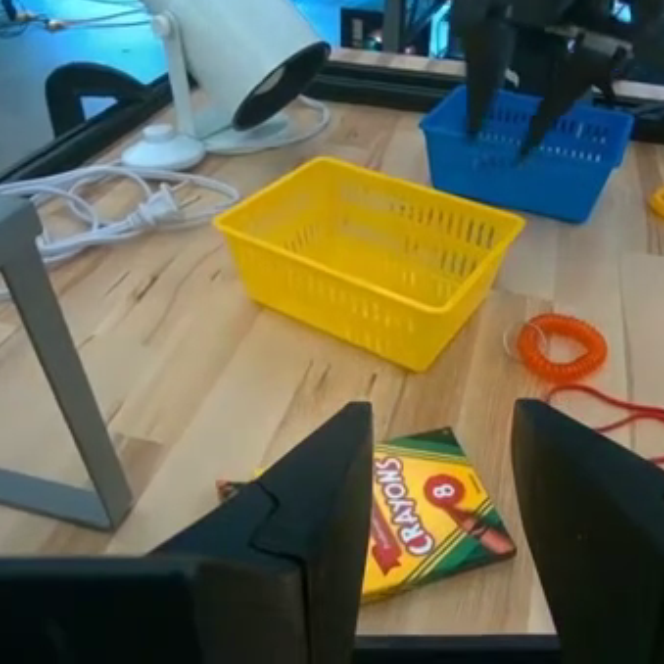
(1) does the gripper need to shift right to line up with the yellow bin seen at (369, 253)
Solution: no
(2) Checking alignment with the orange coil seen at (551, 324): does the arm go left or right?
Solution: right
(3) Along the gripper's pointing direction, how far is the fingertip plane from the blue bin seen at (551, 187)? (in m)
Solution: 0.390 m
(4) What is the forward (approach-axis) distance from the jaw tips to the orange coil seen at (551, 324)? (in m)
Solution: 0.267 m
(5) How far does the blue bin seen at (551, 187) sit to either side of the jaws? (in m)
Solution: right: 0.109 m
(6) distance from camera to the yellow bin seen at (369, 253)? (in m)
Solution: 0.441 m
